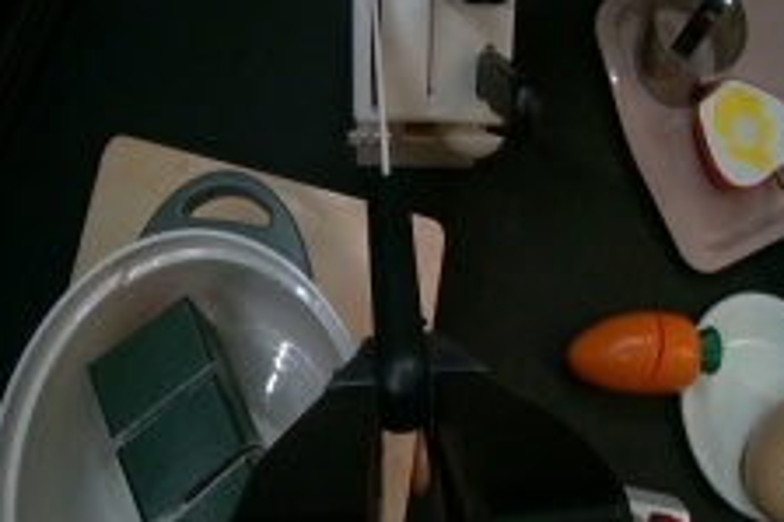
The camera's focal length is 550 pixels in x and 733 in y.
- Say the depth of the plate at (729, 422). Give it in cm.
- 30.8 cm
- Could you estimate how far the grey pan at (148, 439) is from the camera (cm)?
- 17.0 cm
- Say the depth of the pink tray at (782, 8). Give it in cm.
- 34.8 cm
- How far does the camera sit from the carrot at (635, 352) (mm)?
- 292 mm
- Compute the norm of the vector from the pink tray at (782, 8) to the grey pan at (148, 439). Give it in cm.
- 40.9 cm
